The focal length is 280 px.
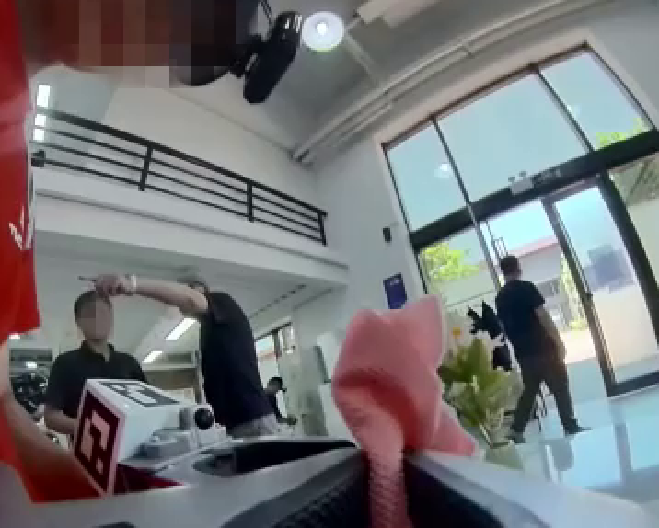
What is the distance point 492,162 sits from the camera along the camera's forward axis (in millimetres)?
3138

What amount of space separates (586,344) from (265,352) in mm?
5260

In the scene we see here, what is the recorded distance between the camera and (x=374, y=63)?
12.018 ft

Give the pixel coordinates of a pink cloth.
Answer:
(391, 390)

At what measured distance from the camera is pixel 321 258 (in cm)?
380.7

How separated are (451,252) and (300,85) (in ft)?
11.977

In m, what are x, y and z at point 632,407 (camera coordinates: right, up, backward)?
(2.643, -1.197, -1.331)

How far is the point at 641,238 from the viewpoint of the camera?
1.808 metres

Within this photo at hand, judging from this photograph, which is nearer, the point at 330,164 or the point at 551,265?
the point at 551,265

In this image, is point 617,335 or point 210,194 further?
point 210,194

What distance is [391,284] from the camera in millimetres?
3509

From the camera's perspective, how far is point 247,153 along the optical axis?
402.8 cm

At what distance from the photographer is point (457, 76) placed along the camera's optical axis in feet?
10.837

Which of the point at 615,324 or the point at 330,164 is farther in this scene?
the point at 330,164

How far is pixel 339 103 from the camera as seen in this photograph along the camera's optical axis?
4.618 meters

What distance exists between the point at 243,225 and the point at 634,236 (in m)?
4.211

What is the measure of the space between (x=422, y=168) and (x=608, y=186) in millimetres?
2407

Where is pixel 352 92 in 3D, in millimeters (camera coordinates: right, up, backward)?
(281, 2896, -4479)
